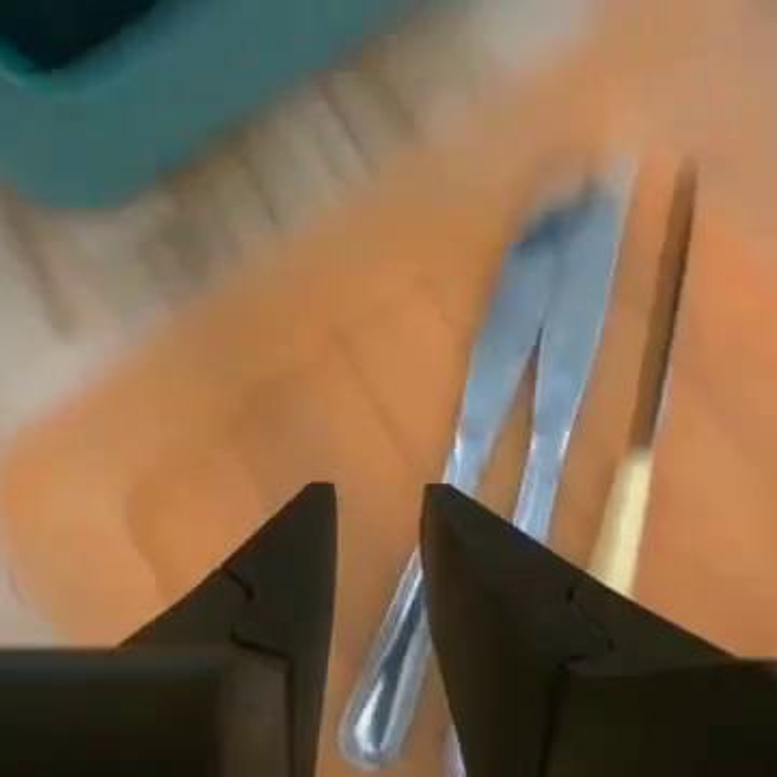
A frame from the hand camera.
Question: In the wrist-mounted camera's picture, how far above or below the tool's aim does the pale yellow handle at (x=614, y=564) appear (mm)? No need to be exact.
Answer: 68 down

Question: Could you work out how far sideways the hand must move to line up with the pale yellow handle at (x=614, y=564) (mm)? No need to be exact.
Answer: 78 right

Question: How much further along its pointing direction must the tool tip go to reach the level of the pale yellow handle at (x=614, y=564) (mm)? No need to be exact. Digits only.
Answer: 86

